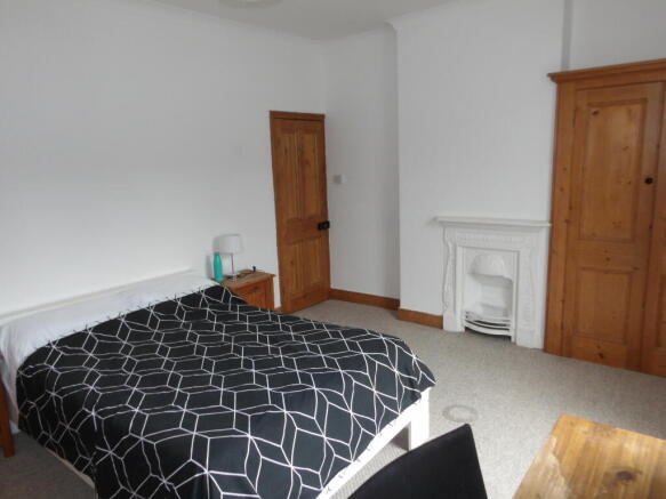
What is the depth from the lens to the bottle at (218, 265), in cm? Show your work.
Opposite edges: (216, 252), (219, 282)
Real size parallel to the image plane: about 25.6 cm
Size in the image = sqrt((219 - 216)^2 + (282 - 252)^2) = 30 px
Focal length: about 460 px
Depth = focal length * real size / size in the image = 460 * 25.6 / 30 = 392.5 cm
